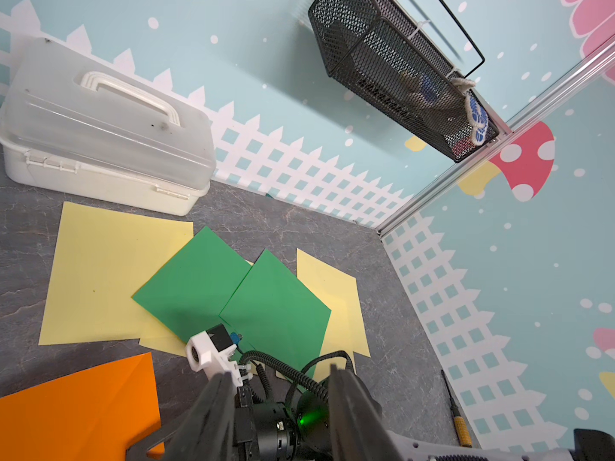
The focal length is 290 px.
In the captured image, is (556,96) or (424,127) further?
(556,96)

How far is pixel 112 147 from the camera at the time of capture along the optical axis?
0.354 m

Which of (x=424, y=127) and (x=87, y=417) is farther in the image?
(x=424, y=127)

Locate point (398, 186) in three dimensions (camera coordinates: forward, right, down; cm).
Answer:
(91.8, 27.5, -12.8)

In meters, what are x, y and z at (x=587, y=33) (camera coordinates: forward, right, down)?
(0.694, 0.606, -0.404)

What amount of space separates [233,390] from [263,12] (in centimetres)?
51.6

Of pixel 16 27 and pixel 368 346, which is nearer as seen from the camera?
pixel 16 27

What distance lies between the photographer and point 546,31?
2.143ft

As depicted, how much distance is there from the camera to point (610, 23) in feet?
2.269

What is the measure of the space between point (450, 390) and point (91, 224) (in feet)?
2.770

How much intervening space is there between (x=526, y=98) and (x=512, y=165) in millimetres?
158

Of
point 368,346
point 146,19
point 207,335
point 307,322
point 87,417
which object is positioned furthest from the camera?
point 368,346

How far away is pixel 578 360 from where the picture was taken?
0.681 meters

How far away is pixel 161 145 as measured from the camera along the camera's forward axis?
384 millimetres

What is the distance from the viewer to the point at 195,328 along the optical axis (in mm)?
405

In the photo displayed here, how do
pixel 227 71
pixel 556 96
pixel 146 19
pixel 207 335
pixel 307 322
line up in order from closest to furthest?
pixel 207 335 < pixel 146 19 < pixel 227 71 < pixel 307 322 < pixel 556 96

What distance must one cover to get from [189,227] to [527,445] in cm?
87.3

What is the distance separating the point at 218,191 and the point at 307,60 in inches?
11.66

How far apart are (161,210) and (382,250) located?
69.6 centimetres

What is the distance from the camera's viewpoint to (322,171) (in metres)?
0.760

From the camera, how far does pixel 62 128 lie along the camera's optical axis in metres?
0.315

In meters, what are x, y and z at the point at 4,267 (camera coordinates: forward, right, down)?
(0.294, -0.347, 0.040)

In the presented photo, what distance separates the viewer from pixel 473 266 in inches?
33.81
